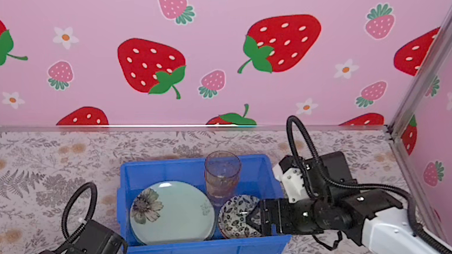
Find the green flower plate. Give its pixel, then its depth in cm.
(167, 212), 102.4 cm
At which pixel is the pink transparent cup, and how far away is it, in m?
(222, 168), 1.028 m
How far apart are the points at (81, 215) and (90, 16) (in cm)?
47.9
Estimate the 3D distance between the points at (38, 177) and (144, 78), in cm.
38.8
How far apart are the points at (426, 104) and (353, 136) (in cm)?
19.9
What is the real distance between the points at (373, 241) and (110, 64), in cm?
77.8
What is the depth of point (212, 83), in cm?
116.5
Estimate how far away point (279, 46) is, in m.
1.078
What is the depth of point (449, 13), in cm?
100.2
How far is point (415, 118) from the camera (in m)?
1.209
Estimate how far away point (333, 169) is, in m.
0.681
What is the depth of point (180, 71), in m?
1.133
